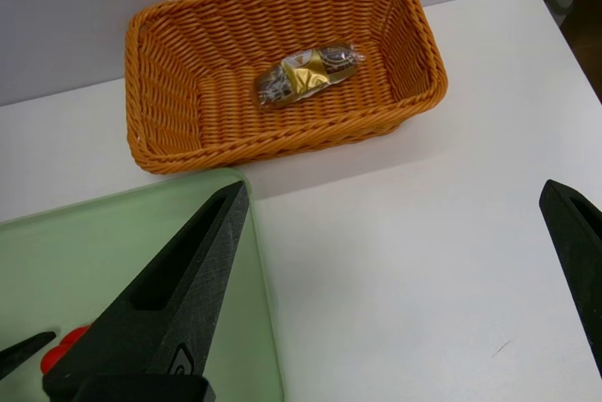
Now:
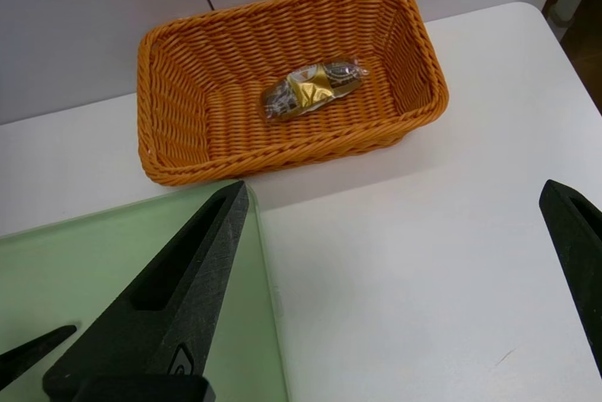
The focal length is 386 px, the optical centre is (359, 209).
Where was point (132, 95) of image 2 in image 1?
[120, 80]
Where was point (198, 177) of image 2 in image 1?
[190, 165]
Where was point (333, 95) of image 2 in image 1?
[328, 82]
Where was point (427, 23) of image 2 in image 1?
[426, 8]
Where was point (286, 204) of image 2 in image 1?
[281, 193]
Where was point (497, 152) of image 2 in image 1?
[496, 141]
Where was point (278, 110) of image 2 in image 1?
[272, 96]
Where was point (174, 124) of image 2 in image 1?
[164, 111]
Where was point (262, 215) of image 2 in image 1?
[256, 204]
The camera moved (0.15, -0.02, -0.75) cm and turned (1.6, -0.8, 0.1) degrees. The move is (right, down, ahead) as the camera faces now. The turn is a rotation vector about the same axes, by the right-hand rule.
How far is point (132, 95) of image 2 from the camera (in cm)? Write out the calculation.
Match in image 1: (120, 80)
Lens distortion: small
Without the rotation = (120, 80) rotated by (-1.6, 0.8, -0.1) degrees = (129, 93)
Disparity in x = 129 - 132 = -3 px, too small to triangulate
Depth ≈ 49.7 cm
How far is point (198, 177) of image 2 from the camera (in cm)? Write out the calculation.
Match in image 1: (190, 165)
Lens distortion: small
Without the rotation = (190, 165) rotated by (-1.6, 0.8, -0.1) degrees = (197, 176)
Disparity in x = 197 - 198 = -1 px, too small to triangulate
Depth ≈ 35.3 cm
